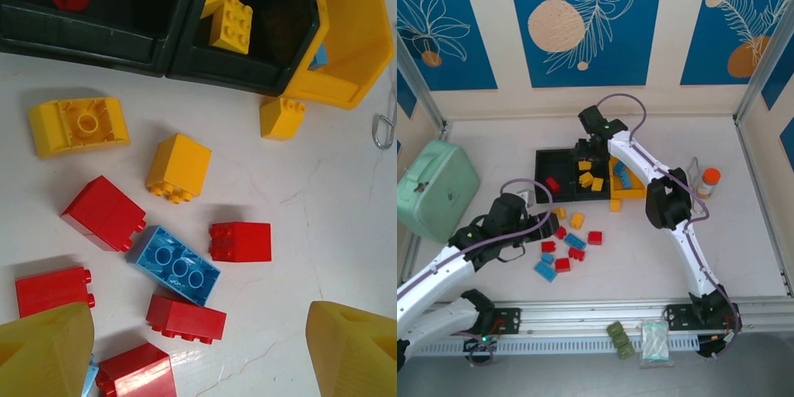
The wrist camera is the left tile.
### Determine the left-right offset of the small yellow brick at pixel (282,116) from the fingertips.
Right: 7.9 centimetres

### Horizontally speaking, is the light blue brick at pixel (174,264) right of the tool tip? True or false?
False

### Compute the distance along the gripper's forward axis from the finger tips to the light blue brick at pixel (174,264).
About 12.7 centimetres

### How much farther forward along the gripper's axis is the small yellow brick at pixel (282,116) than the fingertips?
About 23.9 centimetres

